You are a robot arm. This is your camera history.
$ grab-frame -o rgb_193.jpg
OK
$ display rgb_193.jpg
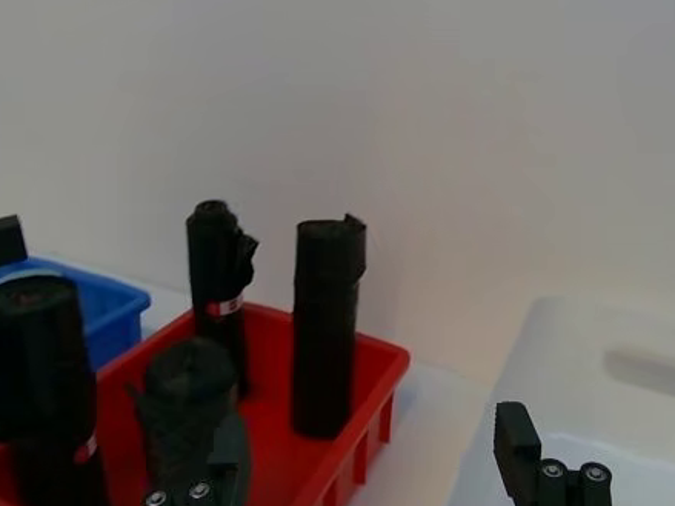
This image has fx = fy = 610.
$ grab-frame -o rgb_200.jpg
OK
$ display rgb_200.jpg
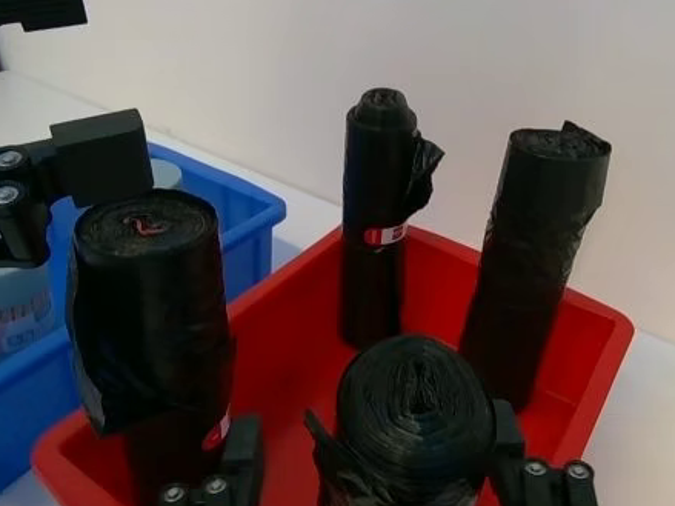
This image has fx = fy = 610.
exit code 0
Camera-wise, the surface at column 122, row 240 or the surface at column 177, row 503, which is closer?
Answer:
surface at column 177, row 503
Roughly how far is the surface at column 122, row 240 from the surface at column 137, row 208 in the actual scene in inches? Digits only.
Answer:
0.8
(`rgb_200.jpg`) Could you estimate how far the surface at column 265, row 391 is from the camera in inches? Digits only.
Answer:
13.6
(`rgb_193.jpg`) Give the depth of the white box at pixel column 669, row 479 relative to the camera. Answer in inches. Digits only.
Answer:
16.5
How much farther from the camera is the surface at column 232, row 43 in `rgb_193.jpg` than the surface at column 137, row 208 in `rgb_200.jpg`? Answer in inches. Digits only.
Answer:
12.1
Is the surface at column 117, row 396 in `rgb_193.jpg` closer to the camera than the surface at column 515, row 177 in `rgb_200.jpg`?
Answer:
No.
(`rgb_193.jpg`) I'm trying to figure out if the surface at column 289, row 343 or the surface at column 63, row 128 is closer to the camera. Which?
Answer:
surface at column 289, row 343
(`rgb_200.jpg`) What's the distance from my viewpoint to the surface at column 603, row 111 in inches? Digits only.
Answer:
14.2
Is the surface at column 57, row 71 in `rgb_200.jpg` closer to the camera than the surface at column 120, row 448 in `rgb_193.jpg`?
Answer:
No.
